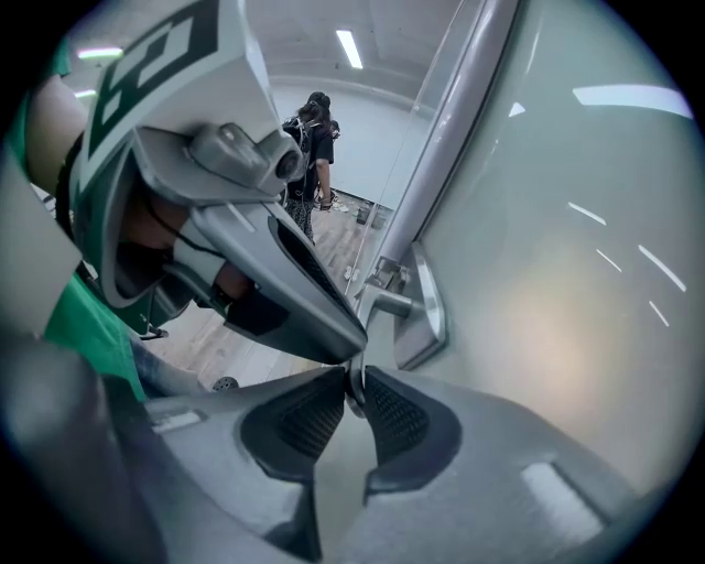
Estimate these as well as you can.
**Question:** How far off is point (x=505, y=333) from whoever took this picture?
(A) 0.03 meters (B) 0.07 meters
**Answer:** (B) 0.07 meters

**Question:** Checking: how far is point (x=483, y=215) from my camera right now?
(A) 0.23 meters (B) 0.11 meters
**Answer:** (B) 0.11 meters

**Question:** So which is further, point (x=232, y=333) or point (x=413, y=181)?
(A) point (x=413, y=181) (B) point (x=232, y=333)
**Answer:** (B) point (x=232, y=333)

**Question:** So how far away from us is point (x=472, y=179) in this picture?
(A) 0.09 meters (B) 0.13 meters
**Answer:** (B) 0.13 meters

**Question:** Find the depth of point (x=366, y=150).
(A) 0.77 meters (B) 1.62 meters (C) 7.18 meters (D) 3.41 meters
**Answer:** (D) 3.41 meters

